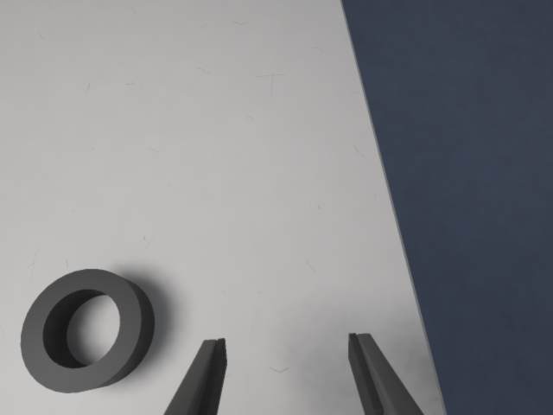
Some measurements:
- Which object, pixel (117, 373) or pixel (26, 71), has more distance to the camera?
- Pixel (26, 71)
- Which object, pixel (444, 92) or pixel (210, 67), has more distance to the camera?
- Pixel (444, 92)
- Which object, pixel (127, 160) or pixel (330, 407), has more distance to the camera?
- Pixel (127, 160)
